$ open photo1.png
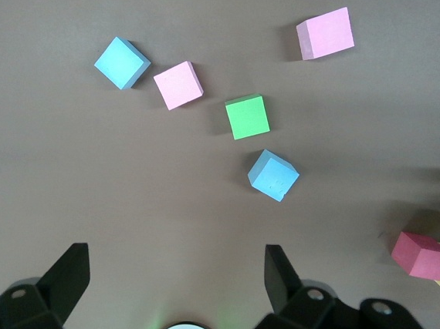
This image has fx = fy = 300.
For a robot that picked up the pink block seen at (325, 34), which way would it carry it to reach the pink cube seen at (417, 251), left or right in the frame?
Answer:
right
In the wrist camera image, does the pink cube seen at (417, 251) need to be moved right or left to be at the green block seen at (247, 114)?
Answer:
left
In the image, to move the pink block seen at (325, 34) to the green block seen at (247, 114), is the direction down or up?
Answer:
down
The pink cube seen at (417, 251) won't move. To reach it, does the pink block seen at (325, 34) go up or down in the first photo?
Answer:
down
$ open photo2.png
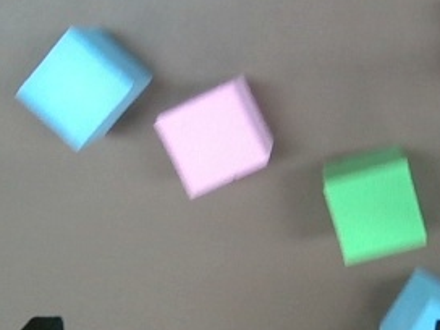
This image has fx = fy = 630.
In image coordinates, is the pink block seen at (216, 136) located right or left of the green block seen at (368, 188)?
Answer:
left
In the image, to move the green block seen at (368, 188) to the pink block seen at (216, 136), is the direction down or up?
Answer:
up
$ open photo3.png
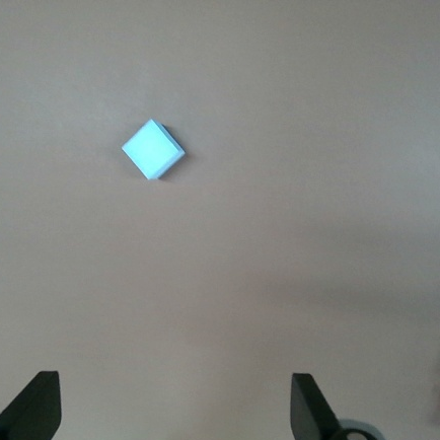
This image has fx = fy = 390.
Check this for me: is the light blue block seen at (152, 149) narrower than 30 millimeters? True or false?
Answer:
false
